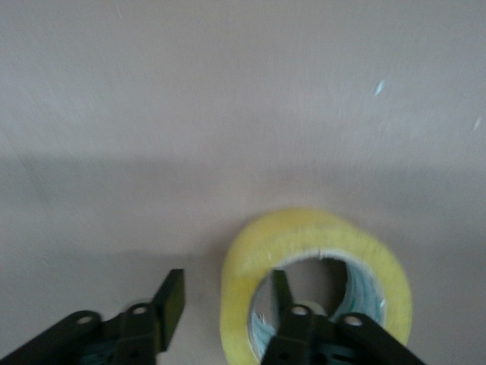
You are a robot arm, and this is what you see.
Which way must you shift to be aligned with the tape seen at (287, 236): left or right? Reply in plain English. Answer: Measured against the claw, the tape seen at (287, 236) lies right.
